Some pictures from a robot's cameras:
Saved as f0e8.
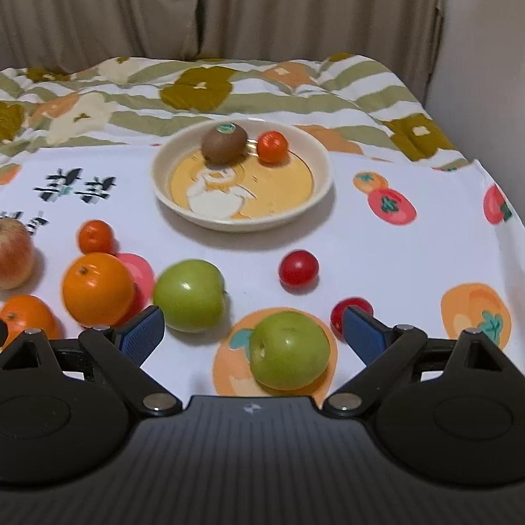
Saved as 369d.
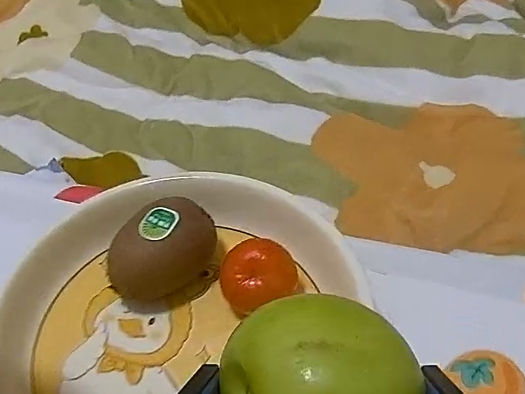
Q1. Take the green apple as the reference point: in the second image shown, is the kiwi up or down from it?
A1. up

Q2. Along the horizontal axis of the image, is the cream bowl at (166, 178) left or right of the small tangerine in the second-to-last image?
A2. left

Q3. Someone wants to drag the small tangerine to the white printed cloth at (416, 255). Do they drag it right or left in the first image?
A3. right

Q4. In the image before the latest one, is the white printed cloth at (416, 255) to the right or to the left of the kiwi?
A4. right

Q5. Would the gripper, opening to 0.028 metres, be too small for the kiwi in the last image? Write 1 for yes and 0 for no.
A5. 1

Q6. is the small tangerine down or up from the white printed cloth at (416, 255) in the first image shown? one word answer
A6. up

